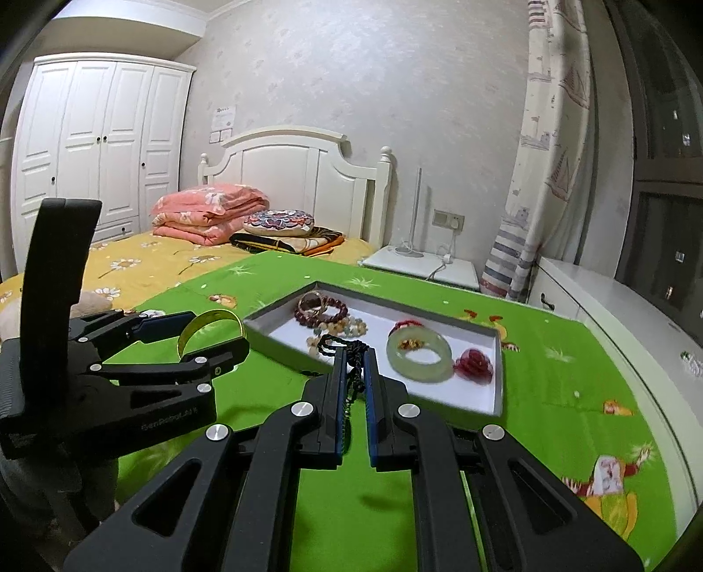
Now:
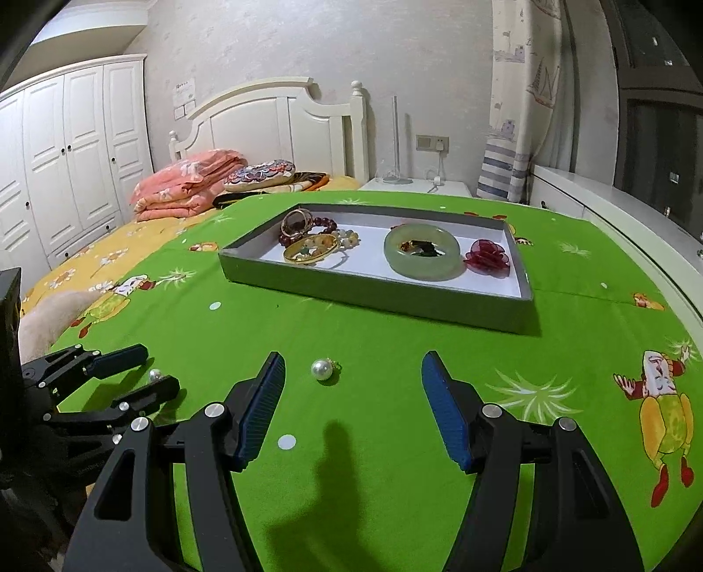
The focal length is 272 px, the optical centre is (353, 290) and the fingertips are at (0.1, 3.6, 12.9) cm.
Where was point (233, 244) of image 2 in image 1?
[253, 315]
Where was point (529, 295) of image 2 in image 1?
[500, 411]
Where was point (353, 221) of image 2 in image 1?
[363, 308]
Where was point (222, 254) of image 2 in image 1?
[245, 324]
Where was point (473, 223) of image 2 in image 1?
[469, 328]
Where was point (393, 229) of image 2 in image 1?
[397, 327]
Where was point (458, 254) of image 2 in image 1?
[449, 359]
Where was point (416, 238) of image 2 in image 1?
[416, 338]
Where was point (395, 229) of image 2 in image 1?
[399, 328]
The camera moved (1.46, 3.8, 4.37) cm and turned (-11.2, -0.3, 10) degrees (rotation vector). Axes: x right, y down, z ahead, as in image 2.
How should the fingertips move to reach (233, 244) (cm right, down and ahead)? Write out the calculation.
In image 1: (253, 315)
Lens distortion: too large to triangulate
Depth ≈ 27.5 cm
Right of the camera ≈ -13.3 cm
Down from the camera ≈ -5.0 cm
From the fingertips = (right, down, depth) − fingertips = (-13.3, -5.0, 27.5) − (0.1, 3.6, 12.9) = (-13.4, -8.6, 14.6) cm
If I closed now, would that point be between the fingertips? no
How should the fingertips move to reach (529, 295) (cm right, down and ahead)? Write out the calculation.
In image 1: (500, 411)
Lens distortion: too large to triangulate
Depth ≈ 16.7 cm
Right of the camera ≈ 12.7 cm
Down from the camera ≈ 0.4 cm
From the fingertips = (right, down, depth) − fingertips = (12.7, 0.4, 16.7) − (0.1, 3.6, 12.9) = (12.6, -3.2, 3.8) cm
If I closed now, would that point be between the fingertips? no
